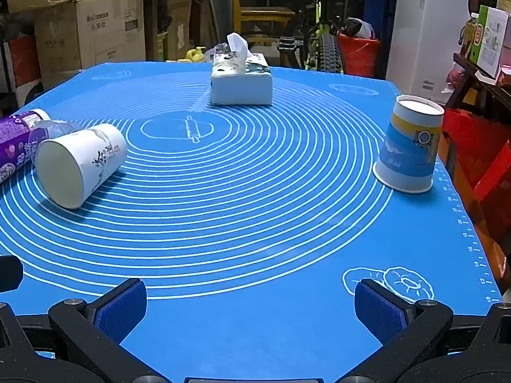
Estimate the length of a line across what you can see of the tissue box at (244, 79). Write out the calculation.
Real span ≈ 8.6 cm
Opposite edges: (210, 79), (271, 79)
Span in pixels = 271 - 210 = 61 px
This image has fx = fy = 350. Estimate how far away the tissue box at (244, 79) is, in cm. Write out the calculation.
Distance = focal length * real span / span in pixels = 350 * 8.6 / 61 = 49.3 cm
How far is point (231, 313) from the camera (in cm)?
21.5
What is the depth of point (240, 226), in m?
0.28
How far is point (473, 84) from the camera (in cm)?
102.8
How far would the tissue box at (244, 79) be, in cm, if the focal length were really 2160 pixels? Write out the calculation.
Distance = focal length * real span / span in pixels = 2160 * 8.6 / 61 = 304.5 cm
